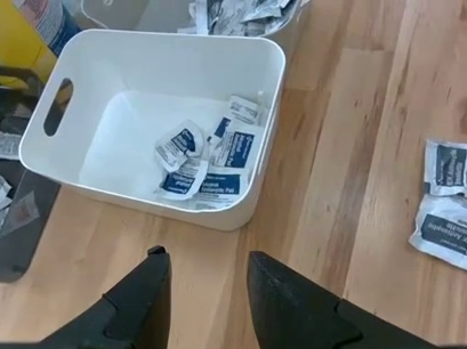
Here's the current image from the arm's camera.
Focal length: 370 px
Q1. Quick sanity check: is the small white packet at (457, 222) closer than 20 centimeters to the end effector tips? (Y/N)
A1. N

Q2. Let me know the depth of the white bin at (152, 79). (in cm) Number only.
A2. 35.9

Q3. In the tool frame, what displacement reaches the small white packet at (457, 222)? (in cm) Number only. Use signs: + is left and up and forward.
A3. (-19.1, -4.5, 15.1)

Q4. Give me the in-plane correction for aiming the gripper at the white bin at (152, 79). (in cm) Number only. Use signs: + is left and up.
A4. (3.7, 5.1)

